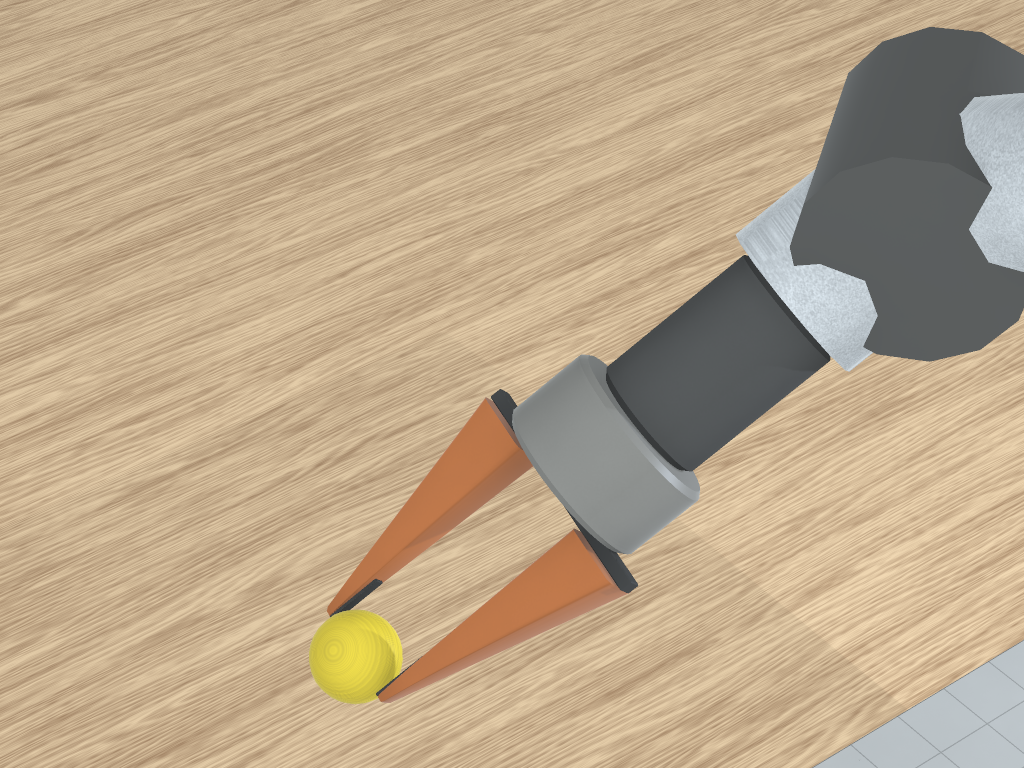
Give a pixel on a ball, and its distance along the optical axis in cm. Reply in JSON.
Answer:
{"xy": [355, 656], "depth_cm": 91.6}

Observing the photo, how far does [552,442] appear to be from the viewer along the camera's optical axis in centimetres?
87.9

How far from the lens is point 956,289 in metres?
0.84

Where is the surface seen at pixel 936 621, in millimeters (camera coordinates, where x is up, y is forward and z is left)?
(-273, 2543, -489)

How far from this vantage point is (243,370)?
298.9 cm

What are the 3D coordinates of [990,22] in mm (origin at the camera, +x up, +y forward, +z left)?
(596, 3644, -789)

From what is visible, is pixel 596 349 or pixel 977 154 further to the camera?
pixel 596 349

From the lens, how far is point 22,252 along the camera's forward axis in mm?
3243

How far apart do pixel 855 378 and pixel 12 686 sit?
1148 millimetres

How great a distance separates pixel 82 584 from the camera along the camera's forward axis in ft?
8.74

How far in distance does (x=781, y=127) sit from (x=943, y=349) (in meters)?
2.59

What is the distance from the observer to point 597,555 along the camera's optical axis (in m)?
0.90

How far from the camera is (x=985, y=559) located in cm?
262.1

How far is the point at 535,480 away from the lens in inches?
109.32

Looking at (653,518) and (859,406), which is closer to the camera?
(653,518)

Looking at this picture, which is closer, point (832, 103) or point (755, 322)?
point (755, 322)

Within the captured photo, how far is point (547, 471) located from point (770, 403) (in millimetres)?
94

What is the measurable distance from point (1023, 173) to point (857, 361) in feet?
0.38
